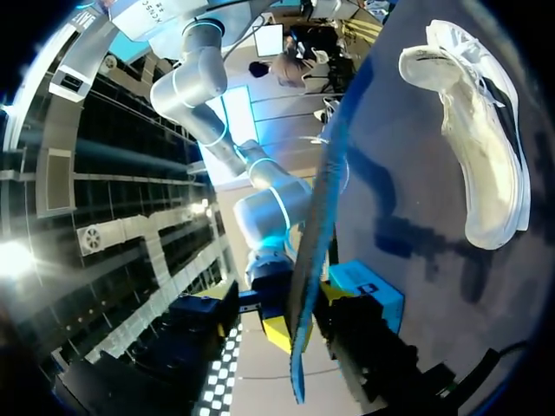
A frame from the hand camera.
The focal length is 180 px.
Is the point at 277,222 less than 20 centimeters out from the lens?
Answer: No.
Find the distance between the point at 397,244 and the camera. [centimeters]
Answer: 40.2 centimeters.
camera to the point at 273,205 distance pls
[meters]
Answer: 0.363 meters.
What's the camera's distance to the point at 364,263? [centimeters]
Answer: 64.1 centimeters.
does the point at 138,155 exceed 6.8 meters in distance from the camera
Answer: No.
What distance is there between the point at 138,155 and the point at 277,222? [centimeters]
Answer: 551.0 centimeters.
